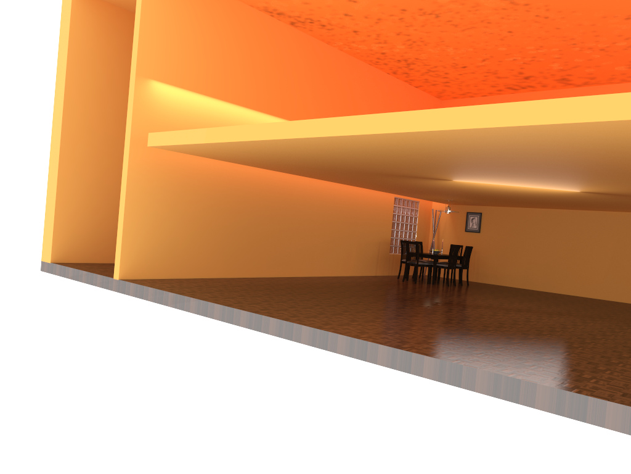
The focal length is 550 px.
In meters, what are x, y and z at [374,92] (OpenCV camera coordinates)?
(1.18, -2.89, 10.99)

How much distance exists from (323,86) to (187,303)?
5311 millimetres

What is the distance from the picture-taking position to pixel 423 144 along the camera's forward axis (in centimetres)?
483

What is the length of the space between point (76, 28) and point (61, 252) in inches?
136

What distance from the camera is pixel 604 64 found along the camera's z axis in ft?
31.5

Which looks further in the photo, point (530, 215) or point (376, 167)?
point (530, 215)

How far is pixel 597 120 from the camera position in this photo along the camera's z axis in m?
3.44

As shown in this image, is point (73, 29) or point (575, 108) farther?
point (73, 29)

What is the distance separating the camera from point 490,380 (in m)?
3.81

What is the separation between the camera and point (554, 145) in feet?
14.4

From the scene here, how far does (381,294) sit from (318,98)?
3.80 metres

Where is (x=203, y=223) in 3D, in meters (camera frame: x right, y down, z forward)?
(-1.65, -0.20, 8.05)

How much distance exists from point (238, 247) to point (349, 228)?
2858mm

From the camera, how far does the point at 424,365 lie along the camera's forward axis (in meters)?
4.15

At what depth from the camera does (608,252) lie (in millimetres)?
10580

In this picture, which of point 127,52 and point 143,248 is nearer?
point 143,248

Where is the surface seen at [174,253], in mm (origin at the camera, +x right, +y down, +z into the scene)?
(-1987, 230, 7710)

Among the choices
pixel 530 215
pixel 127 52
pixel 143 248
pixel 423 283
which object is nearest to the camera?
pixel 143 248

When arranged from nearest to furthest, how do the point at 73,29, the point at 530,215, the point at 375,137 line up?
the point at 375,137 < the point at 73,29 < the point at 530,215

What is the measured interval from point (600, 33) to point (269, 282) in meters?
6.25

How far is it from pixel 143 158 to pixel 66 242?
7.85 ft

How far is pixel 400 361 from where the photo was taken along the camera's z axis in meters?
4.29

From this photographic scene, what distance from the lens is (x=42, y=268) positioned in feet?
28.2
